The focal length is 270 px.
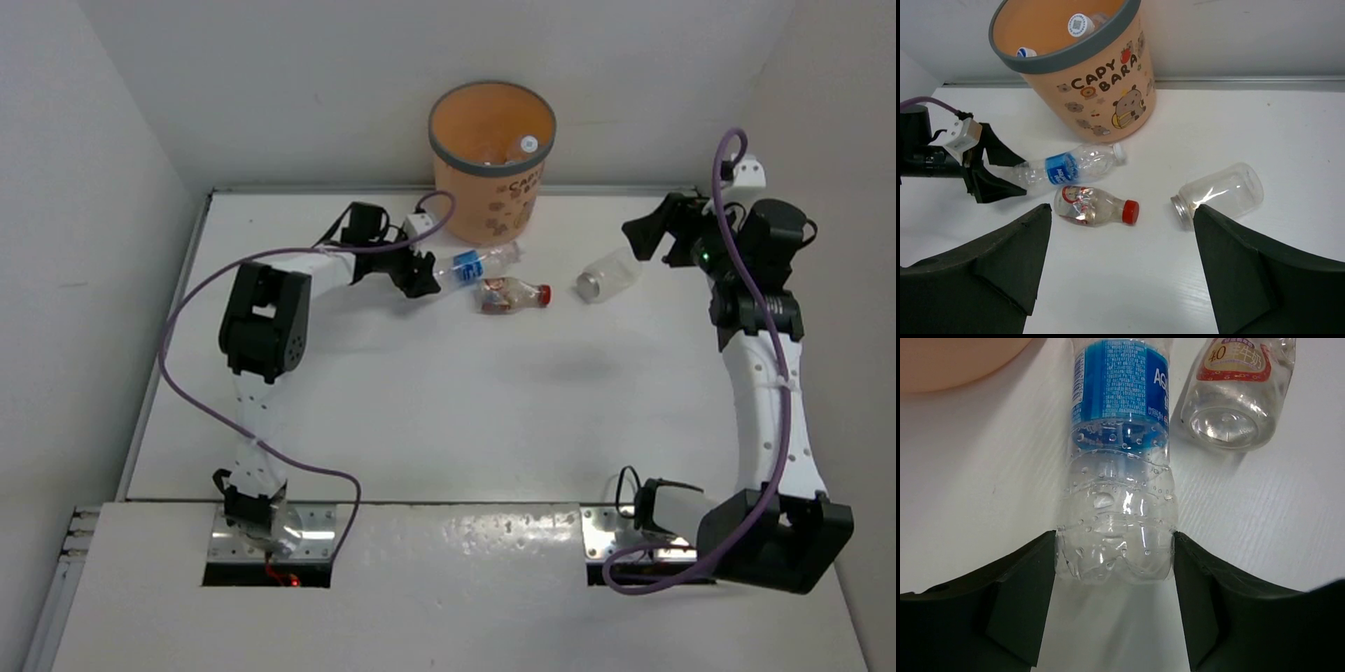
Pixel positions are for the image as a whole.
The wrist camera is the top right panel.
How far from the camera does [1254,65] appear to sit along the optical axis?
1.814ft

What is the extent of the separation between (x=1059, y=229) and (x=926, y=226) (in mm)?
340

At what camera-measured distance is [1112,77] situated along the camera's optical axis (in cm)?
41.3

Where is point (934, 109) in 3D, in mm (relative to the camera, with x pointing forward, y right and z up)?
(810, -579, 182)

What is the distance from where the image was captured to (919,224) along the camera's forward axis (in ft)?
2.032

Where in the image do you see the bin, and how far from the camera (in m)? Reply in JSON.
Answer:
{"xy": [1095, 90], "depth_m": 0.419}

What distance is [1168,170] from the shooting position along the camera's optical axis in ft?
1.661

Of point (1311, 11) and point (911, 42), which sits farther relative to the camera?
point (911, 42)

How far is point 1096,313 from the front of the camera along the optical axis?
429 millimetres

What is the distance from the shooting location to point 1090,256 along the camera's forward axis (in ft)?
1.556

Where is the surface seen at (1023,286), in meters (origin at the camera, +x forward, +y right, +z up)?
(0.108, -0.041, -0.046)

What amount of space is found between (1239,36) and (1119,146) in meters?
0.308

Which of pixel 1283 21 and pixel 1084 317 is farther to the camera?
pixel 1283 21

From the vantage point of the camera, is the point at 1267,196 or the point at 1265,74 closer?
the point at 1267,196

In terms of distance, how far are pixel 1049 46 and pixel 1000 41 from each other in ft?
0.395

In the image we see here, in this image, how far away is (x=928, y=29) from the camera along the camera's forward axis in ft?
2.387

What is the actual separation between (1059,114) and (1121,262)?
28.1 centimetres

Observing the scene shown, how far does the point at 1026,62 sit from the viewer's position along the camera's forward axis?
1.178 ft
